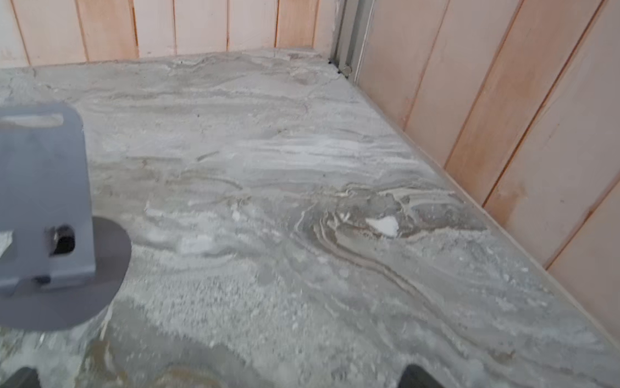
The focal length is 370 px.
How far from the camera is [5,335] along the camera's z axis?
0.542ft

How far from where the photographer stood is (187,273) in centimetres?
21.6

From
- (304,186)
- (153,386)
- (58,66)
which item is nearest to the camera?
(153,386)

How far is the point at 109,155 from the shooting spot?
0.928ft

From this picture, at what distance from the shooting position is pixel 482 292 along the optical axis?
0.25m

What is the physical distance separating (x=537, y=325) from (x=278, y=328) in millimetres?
141

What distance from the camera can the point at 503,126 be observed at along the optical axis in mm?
362

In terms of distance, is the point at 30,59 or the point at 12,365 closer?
the point at 12,365

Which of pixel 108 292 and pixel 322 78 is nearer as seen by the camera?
pixel 108 292

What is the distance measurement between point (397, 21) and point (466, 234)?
27.5cm

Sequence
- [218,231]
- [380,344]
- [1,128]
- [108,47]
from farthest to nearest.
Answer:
1. [108,47]
2. [218,231]
3. [380,344]
4. [1,128]

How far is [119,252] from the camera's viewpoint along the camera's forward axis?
0.708 feet

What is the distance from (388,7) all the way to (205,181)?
322 millimetres

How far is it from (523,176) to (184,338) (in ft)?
0.98

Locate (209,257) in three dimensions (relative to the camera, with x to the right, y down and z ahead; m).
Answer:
(-0.065, 0.038, 0.229)

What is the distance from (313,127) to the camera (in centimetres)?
35.9

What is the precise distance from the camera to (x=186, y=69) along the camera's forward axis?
1.371 feet

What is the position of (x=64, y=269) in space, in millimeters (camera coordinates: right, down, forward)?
(-116, 34, 155)

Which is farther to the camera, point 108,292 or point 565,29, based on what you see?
point 565,29

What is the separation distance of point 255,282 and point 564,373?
15.6 centimetres

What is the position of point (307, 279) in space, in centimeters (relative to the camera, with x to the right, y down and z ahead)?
(-0.4, 4.8, 23.1)

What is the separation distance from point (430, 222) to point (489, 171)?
127 millimetres

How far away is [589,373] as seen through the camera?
0.739 ft
